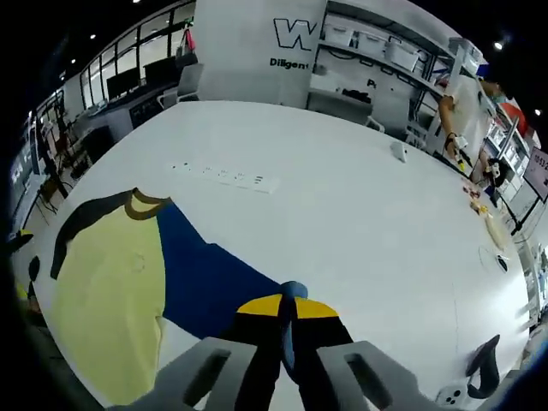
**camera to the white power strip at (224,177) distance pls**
376 millimeters

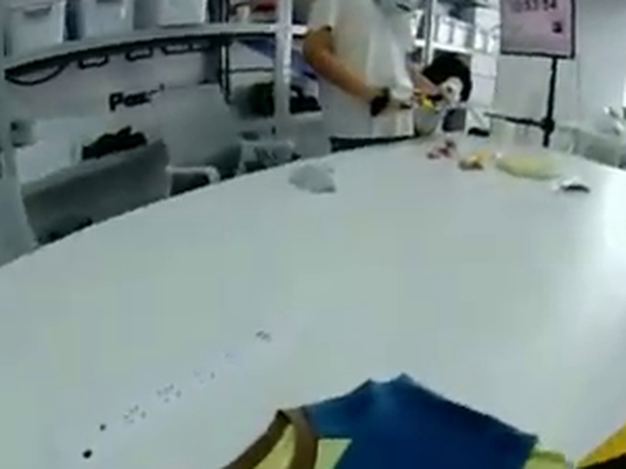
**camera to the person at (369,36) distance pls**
1429 millimeters

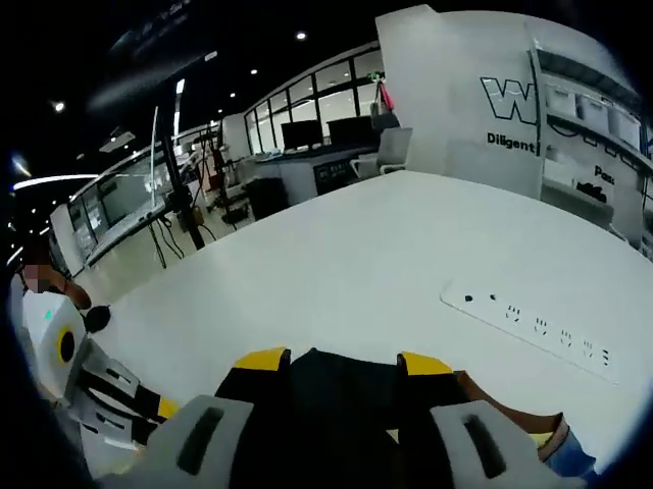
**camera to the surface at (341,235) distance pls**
346 millimeters

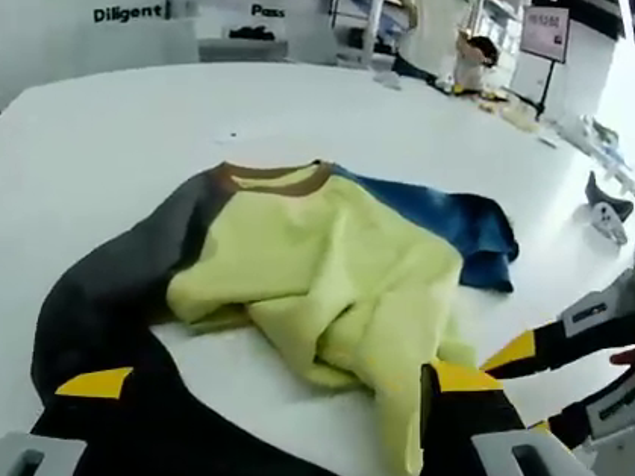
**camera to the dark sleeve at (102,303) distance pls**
153 millimeters

